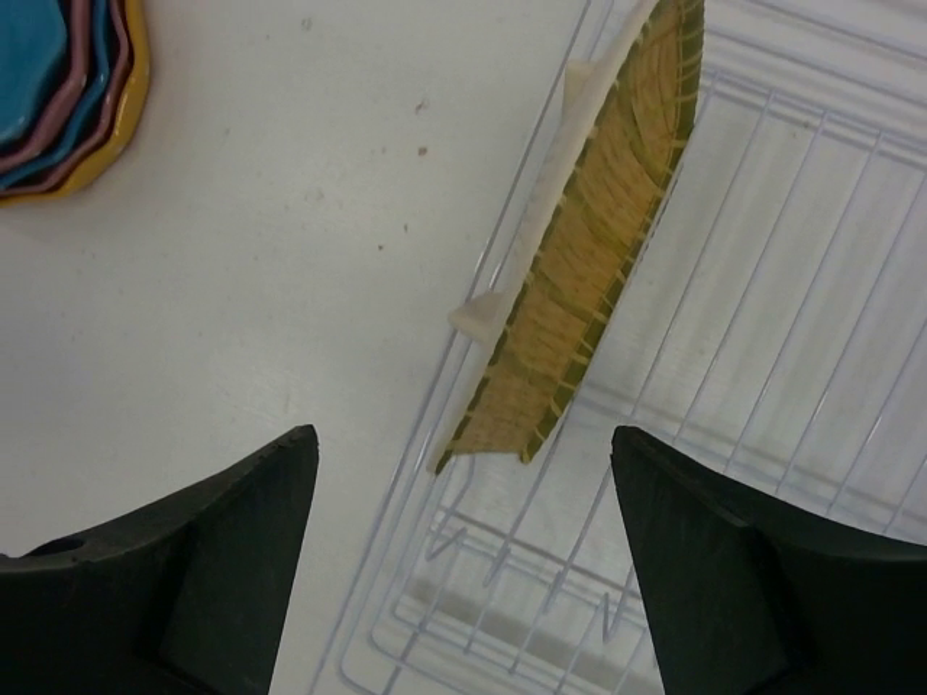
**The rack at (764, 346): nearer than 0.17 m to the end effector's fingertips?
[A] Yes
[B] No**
B

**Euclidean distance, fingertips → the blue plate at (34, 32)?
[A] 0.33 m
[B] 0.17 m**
A

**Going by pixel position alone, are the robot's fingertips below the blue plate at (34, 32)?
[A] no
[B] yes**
B

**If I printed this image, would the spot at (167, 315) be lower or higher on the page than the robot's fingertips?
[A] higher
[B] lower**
A

